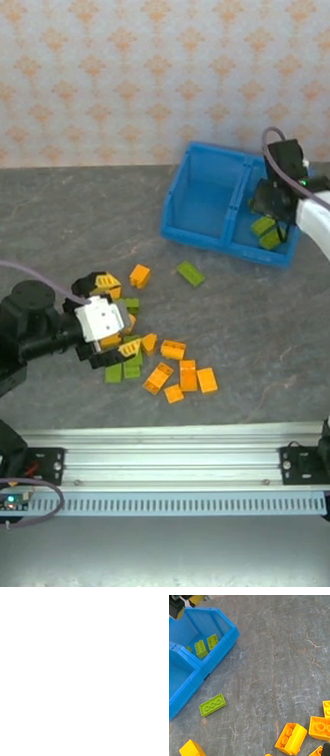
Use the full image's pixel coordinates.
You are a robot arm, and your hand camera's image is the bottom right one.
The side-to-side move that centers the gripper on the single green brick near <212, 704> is 2.2 inches left.
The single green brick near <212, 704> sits 16.5 inches from the camera.
